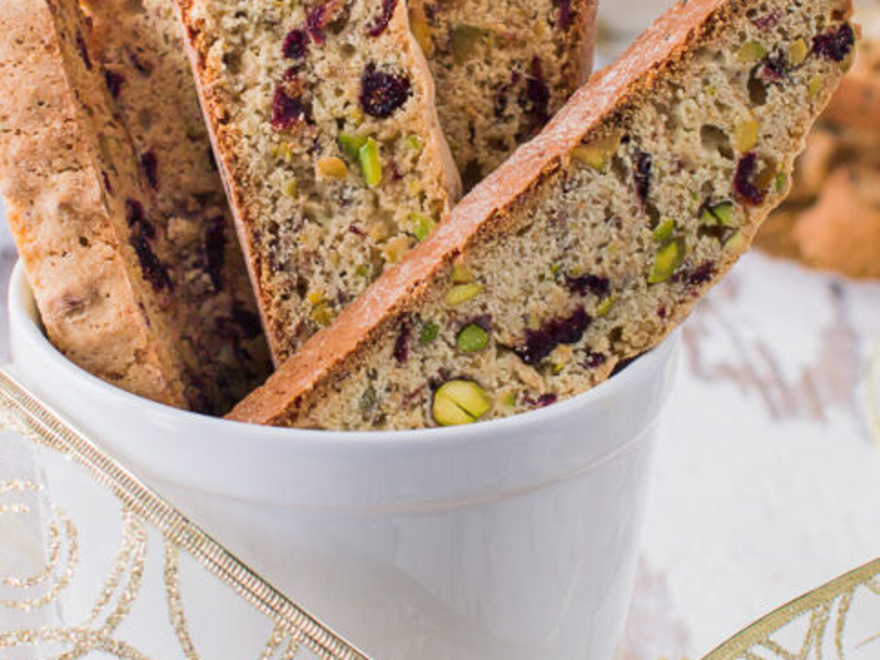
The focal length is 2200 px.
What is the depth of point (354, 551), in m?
0.29
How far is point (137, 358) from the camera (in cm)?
30.3
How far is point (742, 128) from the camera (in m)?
0.30
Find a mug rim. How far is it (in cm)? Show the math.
Position in the image: (297, 434)
Edge pixels: (13, 336), (647, 380)
Apparent span = √((647 - 13)² + (380 - 336)²) = 636 px
True span ≈ 8.7 cm
Depth = focal length · true span / apparent span = 2200 · 8.7 / 636 = 30.1 cm
